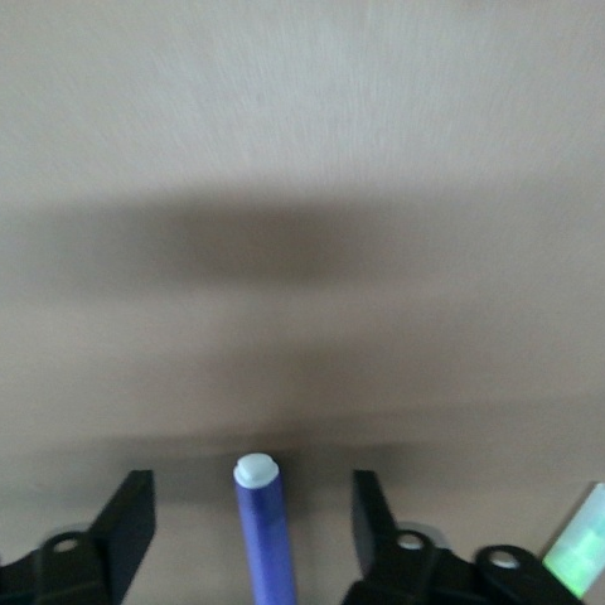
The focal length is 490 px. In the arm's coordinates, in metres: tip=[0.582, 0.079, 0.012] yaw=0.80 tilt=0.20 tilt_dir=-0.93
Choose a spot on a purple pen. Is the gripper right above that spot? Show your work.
Purple pen: pixel (262, 528)
Spot straight below the gripper: (252, 489)
Error right in the image ≈ 0.003 m
Error up in the image ≈ -0.017 m
Image right, in the arm's axes = (cos(yaw), sin(yaw)) = (cos(0.80), sin(0.80)) = (0.697, 0.717)
Image up, in the arm's axes = (-sin(yaw), cos(yaw)) = (-0.717, 0.697)
Move = error right × image right + error up × image up = 0.003 × (0.697, 0.717) + (-0.017) × (-0.717, 0.697) = (0.014, -0.010) m
New position = tip + move = (0.582, 0.079) + (0.014, -0.010) = (0.596, 0.069) m
Distance to move = √(0.014² + (-0.010)²) = 0.017 m
Lined up (within 0.02 m)? 0.017 < 0.02, so yes
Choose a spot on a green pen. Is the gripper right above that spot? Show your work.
Green pen: pixel (594, 538)
Spot straight below the gripper: (252, 489)
Error right in the image ≈ 0.121 m
Error up in the image ≈ -0.024 m
Image right, in the arm's axes = (cos(yaw), sin(yaw)) = (cos(0.80), sin(0.80)) = (0.697, 0.717)
Image up, in the arm's axes = (-sin(yaw), cos(yaw)) = (-0.717, 0.697)
Move = error right × image right + error up × image up = 0.121 × (0.697, 0.717) + (-0.024) × (-0.717, 0.697) = (0.102, 0.070) m
New position = tip + move = (0.582, 0.079) + (0.102, 0.070) = (0.684, 0.149) m
Distance to move = √(0.102² + 0.070²) = 0.124 m
Lined up (within 0.02 m)? 0.124 ≥ 0.02, so no
